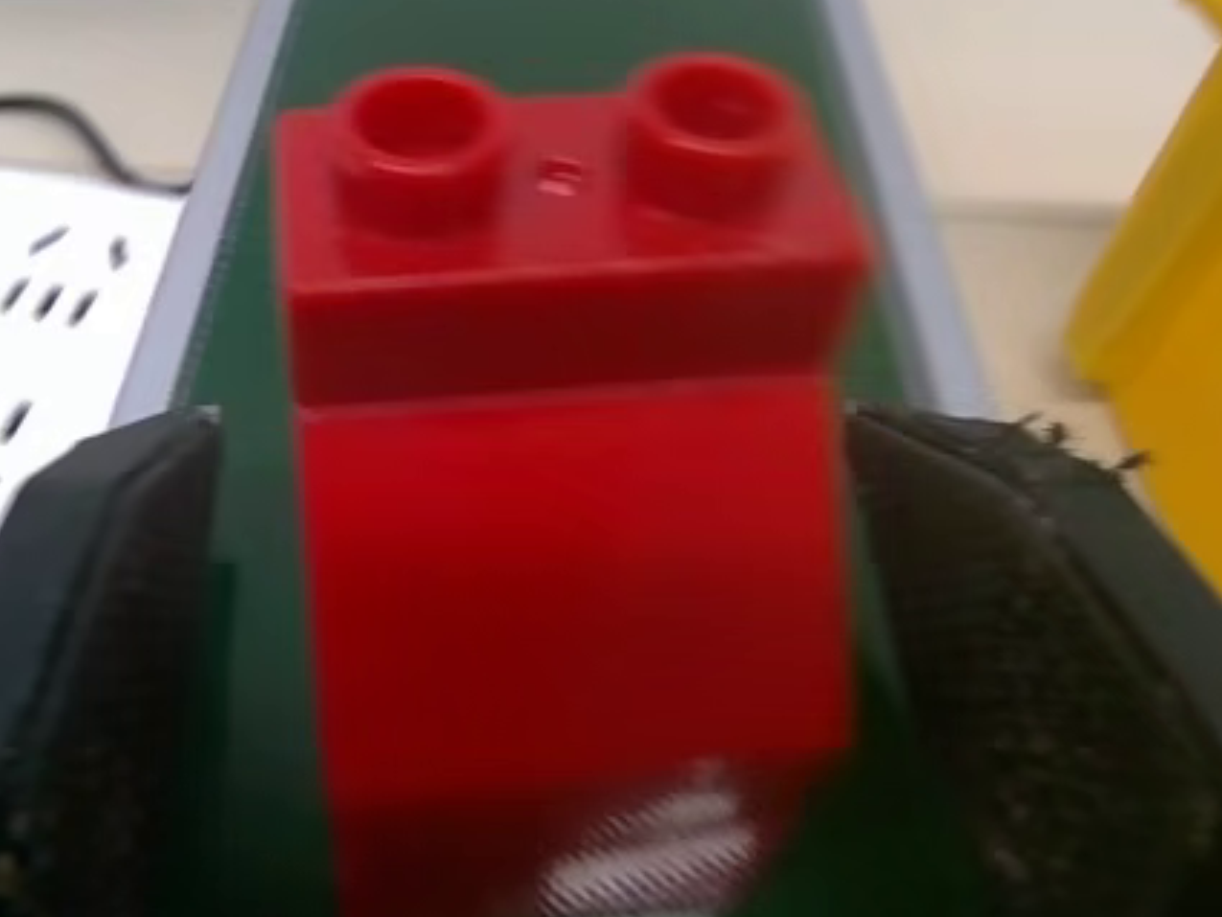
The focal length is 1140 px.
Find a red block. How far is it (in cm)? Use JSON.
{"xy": [567, 306], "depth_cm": 7.7}
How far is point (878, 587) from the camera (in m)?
0.10
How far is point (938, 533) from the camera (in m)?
0.09
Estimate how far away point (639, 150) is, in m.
0.08
